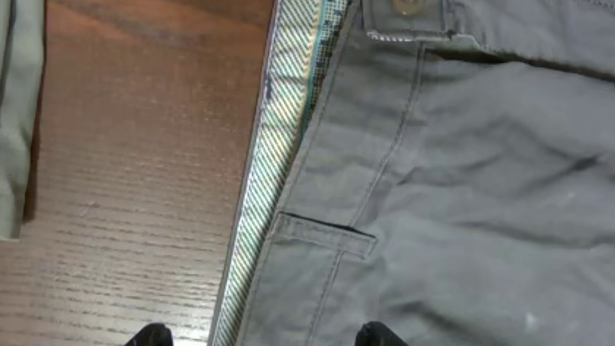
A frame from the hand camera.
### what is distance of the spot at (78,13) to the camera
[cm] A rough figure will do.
20

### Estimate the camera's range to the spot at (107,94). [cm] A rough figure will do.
20

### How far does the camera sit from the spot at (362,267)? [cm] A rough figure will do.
23

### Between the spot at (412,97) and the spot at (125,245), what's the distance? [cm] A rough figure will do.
15

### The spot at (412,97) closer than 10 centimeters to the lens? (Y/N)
N.

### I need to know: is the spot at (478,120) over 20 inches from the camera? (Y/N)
N.

